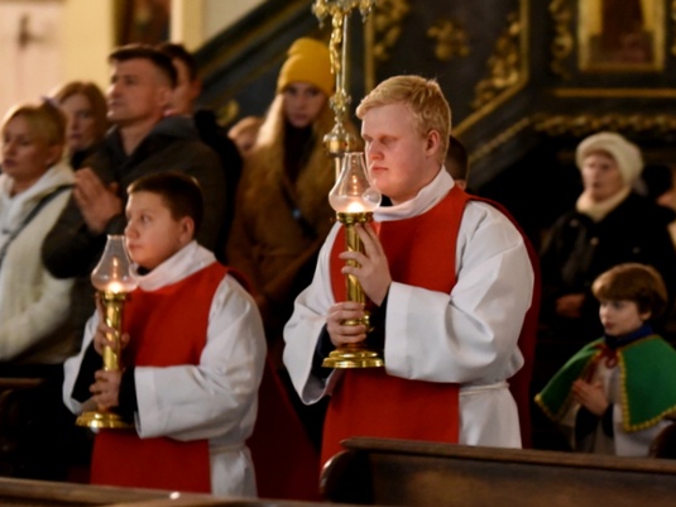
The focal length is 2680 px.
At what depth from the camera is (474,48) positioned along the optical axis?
51.9ft

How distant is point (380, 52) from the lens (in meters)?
15.9

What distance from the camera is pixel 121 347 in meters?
8.48

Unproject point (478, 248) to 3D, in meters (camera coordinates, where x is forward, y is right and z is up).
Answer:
(7.69, 0.40, 0.01)

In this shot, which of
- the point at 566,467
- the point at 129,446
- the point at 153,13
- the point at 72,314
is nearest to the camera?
the point at 566,467

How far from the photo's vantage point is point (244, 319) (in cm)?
875

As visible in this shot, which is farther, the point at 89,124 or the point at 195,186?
the point at 89,124

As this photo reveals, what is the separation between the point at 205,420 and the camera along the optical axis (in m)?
8.57

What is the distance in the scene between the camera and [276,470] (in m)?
9.22

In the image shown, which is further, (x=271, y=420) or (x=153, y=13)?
(x=153, y=13)

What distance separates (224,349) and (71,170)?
2826 mm

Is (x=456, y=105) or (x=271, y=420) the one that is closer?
(x=271, y=420)

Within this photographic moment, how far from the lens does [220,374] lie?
8.58 m

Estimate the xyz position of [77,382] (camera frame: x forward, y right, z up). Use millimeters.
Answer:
(8739, -848, -420)

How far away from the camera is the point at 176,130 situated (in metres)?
10.4

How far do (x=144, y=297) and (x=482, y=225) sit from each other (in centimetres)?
156

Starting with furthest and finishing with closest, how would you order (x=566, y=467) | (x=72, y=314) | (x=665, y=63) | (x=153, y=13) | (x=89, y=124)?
(x=153, y=13) → (x=665, y=63) → (x=89, y=124) → (x=72, y=314) → (x=566, y=467)

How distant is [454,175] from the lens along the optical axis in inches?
358

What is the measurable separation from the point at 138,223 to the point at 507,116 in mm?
7060

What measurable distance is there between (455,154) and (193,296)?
42.9 inches

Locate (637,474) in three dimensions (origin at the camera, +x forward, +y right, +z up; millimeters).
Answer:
(6608, 740, -546)

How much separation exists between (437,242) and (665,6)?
326 inches

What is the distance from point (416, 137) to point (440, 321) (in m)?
0.55
